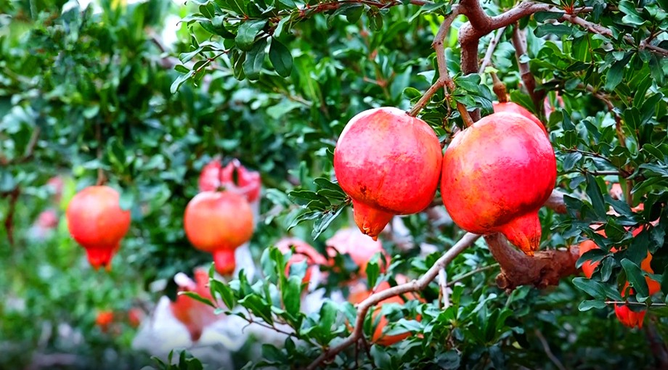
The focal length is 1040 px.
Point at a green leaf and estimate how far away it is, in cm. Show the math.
Position in the image: (595, 196)
Opposite edges: (587, 173), (603, 218)
Size in the image = √((603 − 587)² + (218 − 173)²) = 48 px
Physical size ≈ 4.3 cm
Distance from the camera = focal length × physical size ÷ size in the image = 1040 × 4.3 ÷ 48 = 93.2 cm
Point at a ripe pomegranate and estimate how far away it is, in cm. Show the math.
Position in the image: (499, 178)
Opposite edges: (497, 113), (513, 244)
Size in the image = √((513 − 497)² + (244 − 113)²) = 132 px
Physical size ≈ 10.1 cm
Distance from the camera = focal length × physical size ÷ size in the image = 1040 × 10.1 ÷ 132 = 79.6 cm
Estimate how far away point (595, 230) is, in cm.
94.2
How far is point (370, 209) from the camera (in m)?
0.835
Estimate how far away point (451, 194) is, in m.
0.813
